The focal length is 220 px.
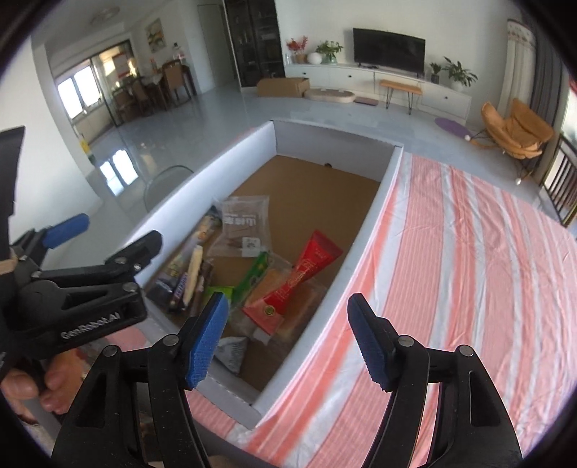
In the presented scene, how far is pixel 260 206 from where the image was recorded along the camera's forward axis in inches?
16.95

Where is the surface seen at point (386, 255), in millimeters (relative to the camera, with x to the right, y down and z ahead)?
(165, 28, 336)

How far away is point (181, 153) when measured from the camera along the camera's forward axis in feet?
6.26

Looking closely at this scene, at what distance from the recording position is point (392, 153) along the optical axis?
0.38 metres

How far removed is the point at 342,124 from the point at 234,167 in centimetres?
178.8

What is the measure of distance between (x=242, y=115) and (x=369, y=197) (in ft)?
7.78

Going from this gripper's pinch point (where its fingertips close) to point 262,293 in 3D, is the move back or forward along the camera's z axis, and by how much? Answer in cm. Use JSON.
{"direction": "forward", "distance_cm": 17.3}

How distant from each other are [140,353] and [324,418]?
0.24 m

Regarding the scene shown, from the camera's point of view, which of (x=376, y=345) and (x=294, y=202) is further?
(x=294, y=202)

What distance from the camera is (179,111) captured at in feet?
9.50

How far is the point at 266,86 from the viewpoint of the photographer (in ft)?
8.05

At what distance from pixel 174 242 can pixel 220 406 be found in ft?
1.01

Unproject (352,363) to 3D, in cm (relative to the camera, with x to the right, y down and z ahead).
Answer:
(8.6, 16.1, 24.3)

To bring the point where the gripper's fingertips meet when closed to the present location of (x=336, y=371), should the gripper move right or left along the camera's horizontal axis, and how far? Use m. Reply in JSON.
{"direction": "right", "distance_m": 0.063}

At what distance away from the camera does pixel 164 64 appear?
2.50 meters

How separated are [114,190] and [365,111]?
2.80 meters

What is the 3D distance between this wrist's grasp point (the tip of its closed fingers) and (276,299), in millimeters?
164

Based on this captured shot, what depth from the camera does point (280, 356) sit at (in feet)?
0.85

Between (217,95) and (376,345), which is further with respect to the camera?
(217,95)

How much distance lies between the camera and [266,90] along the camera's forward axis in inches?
98.45

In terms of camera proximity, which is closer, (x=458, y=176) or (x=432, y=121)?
(x=458, y=176)

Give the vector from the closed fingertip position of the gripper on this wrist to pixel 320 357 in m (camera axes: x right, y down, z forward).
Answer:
(0.044, 0.117, 0.124)

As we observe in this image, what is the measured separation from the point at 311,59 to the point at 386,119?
4.503 ft

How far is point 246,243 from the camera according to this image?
1.241 feet

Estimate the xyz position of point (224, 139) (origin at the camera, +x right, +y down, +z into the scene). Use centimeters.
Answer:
(-58.6, -94.7, 193.2)

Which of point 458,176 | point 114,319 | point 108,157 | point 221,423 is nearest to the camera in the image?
point 114,319

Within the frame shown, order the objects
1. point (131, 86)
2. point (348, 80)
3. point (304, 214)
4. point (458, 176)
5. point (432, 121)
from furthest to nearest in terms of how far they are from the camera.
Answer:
point (131, 86)
point (348, 80)
point (432, 121)
point (458, 176)
point (304, 214)
